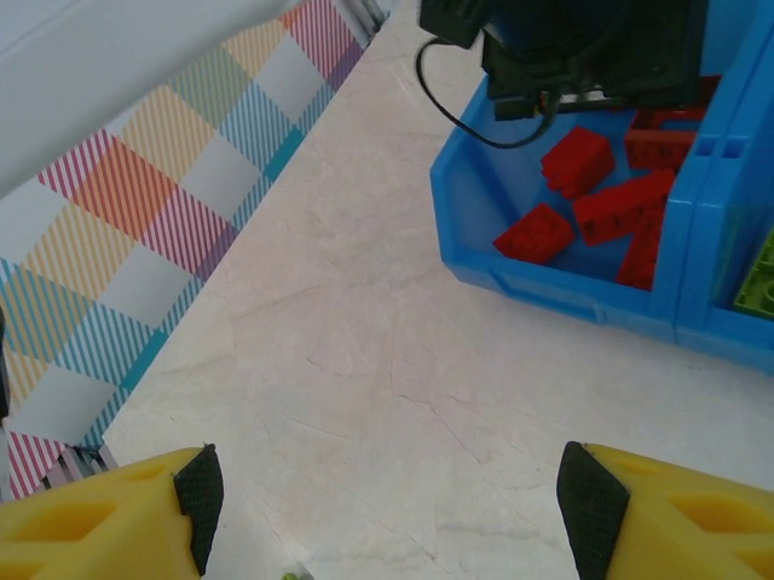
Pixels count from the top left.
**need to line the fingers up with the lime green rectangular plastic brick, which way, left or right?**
right

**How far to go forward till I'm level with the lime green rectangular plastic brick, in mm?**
161 millimeters

